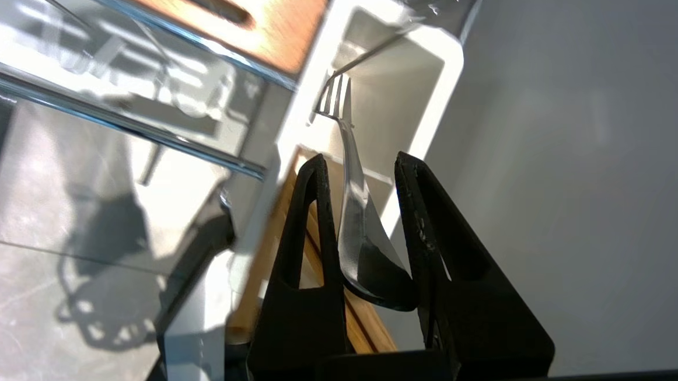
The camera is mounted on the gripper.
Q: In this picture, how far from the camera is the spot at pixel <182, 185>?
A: Approximately 713 mm.
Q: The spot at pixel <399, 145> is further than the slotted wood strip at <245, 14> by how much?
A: Approximately 51 mm.
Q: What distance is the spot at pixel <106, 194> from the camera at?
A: Approximately 679 mm.
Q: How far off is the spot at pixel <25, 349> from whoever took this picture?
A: Approximately 694 mm.
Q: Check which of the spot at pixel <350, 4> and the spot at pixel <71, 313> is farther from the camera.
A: The spot at pixel <71, 313>.
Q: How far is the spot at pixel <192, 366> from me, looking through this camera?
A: Approximately 552 mm.
